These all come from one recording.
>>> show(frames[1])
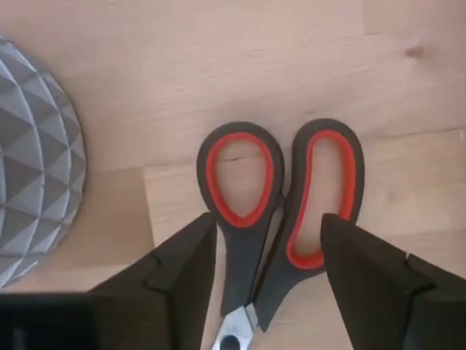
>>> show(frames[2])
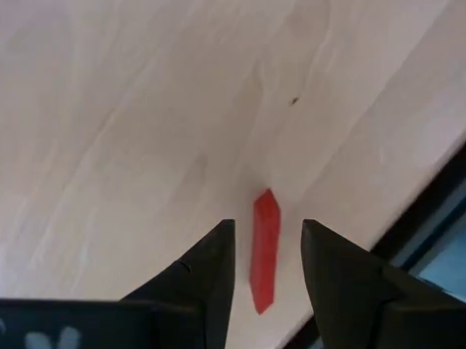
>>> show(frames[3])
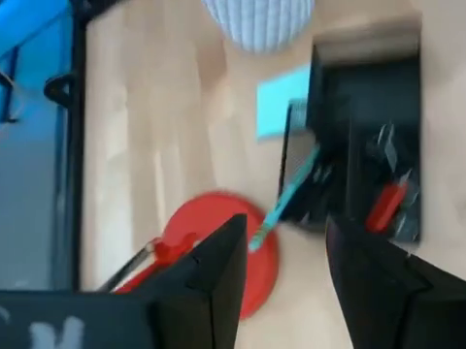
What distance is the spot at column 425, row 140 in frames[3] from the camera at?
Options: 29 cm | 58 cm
29 cm

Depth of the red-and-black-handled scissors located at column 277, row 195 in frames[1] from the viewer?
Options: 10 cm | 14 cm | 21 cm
14 cm

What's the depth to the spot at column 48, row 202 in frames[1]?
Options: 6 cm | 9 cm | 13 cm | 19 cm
13 cm

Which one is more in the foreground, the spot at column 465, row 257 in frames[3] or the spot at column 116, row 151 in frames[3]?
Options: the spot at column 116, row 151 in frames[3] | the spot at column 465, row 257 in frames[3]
the spot at column 465, row 257 in frames[3]

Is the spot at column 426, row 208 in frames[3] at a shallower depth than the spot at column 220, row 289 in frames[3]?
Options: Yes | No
No

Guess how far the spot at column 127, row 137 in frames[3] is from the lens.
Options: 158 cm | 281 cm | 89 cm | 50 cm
50 cm

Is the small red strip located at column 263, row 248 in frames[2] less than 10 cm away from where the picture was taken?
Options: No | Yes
No

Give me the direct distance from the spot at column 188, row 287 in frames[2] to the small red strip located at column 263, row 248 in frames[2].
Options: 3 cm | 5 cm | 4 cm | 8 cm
8 cm

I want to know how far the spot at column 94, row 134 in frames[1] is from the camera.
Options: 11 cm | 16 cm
16 cm

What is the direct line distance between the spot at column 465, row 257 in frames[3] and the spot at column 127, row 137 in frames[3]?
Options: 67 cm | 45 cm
45 cm

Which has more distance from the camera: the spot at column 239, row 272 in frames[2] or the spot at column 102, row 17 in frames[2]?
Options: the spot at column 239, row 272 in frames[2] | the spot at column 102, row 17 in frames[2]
the spot at column 239, row 272 in frames[2]

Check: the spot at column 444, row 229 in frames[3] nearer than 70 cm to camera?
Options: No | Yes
Yes

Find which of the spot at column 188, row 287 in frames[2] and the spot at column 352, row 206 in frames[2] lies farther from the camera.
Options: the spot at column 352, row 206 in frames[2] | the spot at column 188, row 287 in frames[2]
the spot at column 352, row 206 in frames[2]

